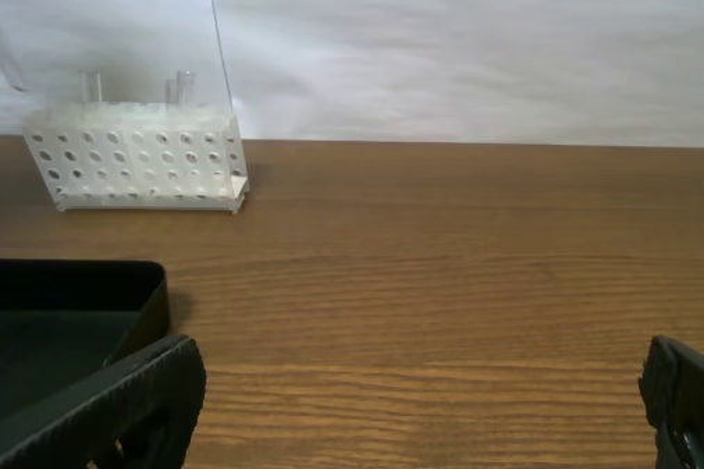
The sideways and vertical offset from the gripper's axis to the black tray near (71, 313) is 261mm left and 143mm down.
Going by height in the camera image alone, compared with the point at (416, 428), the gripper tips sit higher.
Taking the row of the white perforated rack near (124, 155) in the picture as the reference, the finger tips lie below it.
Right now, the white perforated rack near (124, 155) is 443mm from the gripper tips.
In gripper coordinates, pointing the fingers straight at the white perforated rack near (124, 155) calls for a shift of 287mm left and 73mm down.
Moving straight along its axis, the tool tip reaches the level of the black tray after 183mm.
